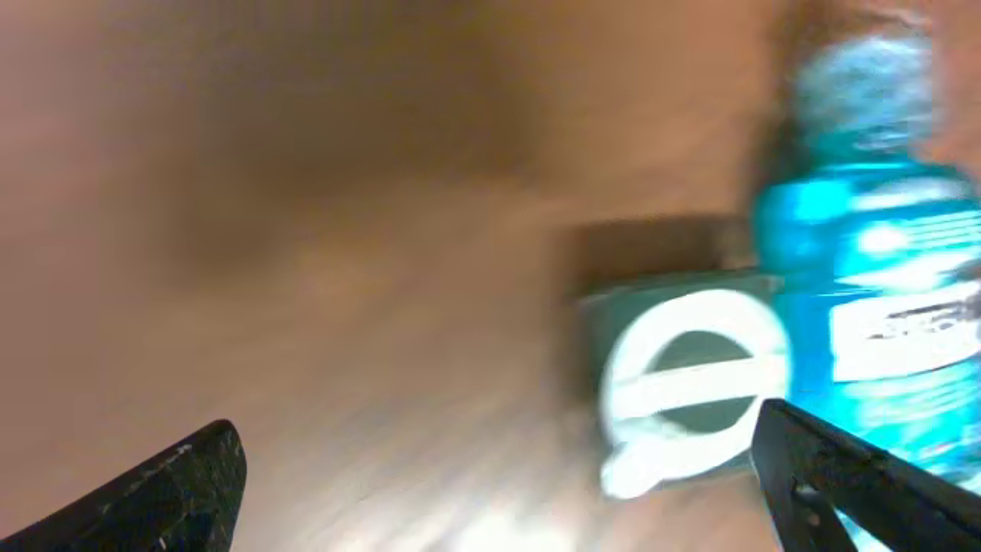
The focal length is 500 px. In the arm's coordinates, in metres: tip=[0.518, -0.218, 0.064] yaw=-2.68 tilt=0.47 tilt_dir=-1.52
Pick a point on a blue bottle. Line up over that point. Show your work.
Blue bottle: pixel (866, 229)
Going straight down, the gripper lands at: (444, 381)
Offset right in the image ~ 0.127 m
Offset up in the image ~ 0.049 m
Image right, in the arm's axes = (cos(yaw), sin(yaw)) = (cos(-2.68), sin(-2.68)) = (-0.895, -0.445)
Image up, in the arm's axes = (-sin(yaw), cos(yaw)) = (0.445, -0.895)
Move = offset right * image right + offset up * image up = 0.127 * (-0.895, -0.445) + 0.049 * (0.445, -0.895) = (-0.092, -0.100) m
Goal = tip + move = (0.518, -0.218) + (-0.092, -0.100) = (0.426, -0.318) m
Length of the move = sqrt((-0.092)**2 + (-0.100)**2) = 0.136 m
Lined up before the move (within 0.02 m)? 0.136 >= 0.02, so no
